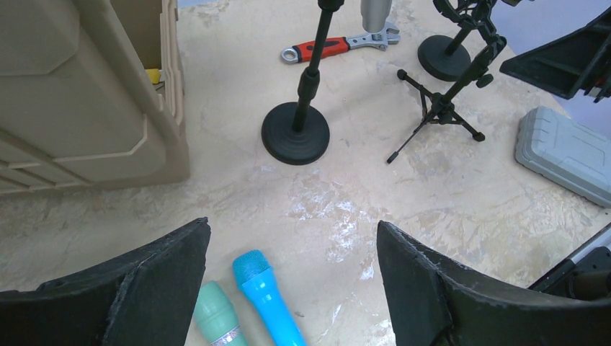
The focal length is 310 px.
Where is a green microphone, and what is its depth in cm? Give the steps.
Position in the image: (215, 315)
Endpoints: (198, 326), (234, 311)
Size in the image = √((234 - 198)² + (326 - 311)²) = 39 px
Actual size ≈ 4.2 cm
Depth = focal length × actual size / size in the image = 310 × 4.2 / 39 = 33.4 cm
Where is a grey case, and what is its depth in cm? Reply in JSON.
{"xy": [563, 151], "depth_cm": 52.6}
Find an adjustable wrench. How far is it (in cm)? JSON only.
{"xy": [295, 54], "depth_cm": 55.3}
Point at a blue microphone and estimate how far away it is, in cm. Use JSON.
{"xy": [253, 272], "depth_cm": 36.7}
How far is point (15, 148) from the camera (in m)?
0.160
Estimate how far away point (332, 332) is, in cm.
40.1
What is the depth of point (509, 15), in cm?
67.6
